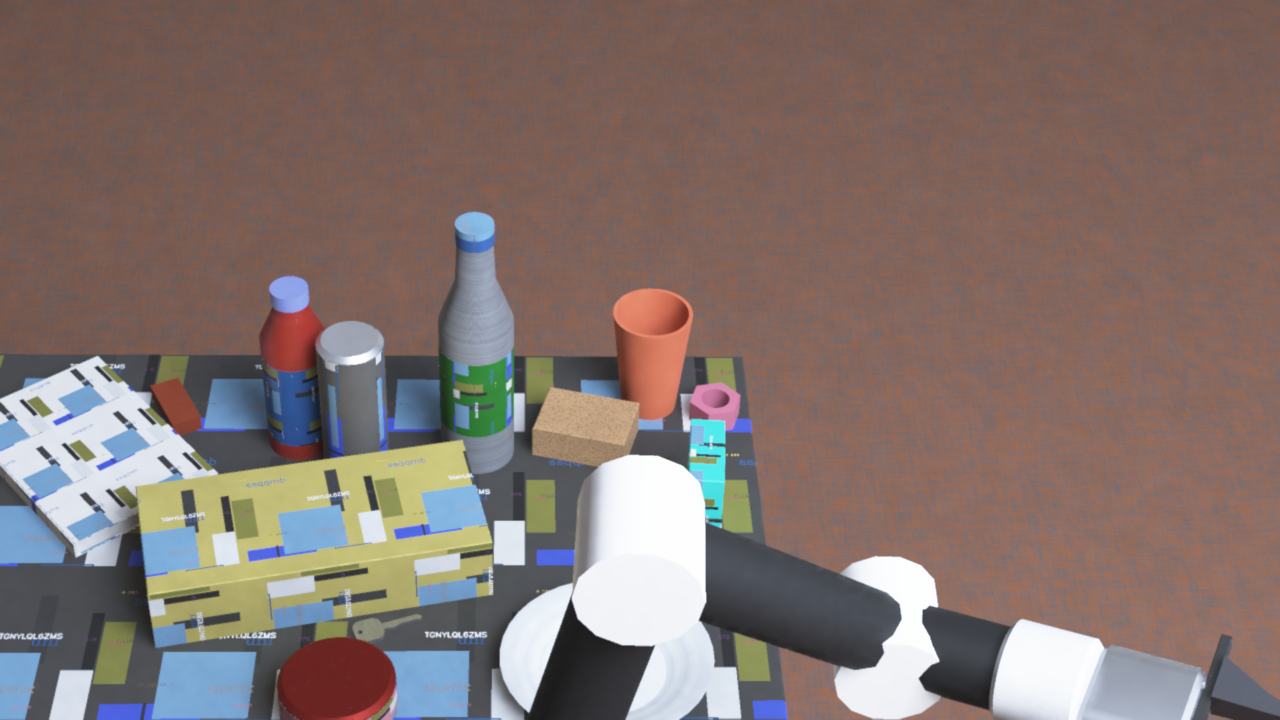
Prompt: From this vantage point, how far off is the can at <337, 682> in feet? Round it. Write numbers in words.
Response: five feet

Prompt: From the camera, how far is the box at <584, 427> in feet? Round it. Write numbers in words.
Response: six feet

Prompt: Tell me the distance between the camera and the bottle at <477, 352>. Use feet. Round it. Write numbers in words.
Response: five feet

